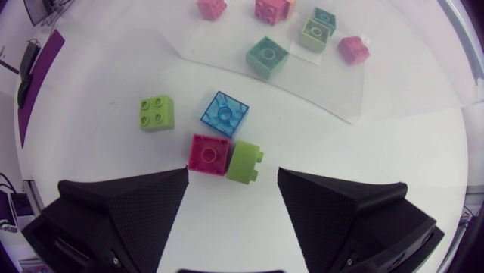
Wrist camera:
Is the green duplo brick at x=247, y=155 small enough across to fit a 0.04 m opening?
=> Yep.
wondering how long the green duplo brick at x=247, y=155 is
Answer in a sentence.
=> I'd say 0.030 m.
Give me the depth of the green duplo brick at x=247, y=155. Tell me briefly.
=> Looks like 0.132 m.
